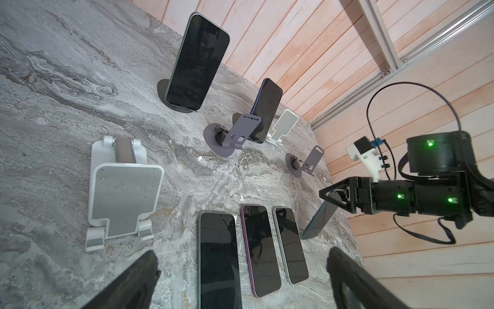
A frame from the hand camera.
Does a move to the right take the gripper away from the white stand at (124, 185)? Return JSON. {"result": true}
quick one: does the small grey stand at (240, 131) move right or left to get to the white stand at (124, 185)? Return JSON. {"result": "left"}
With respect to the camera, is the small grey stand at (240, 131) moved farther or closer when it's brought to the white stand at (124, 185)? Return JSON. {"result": "closer"}
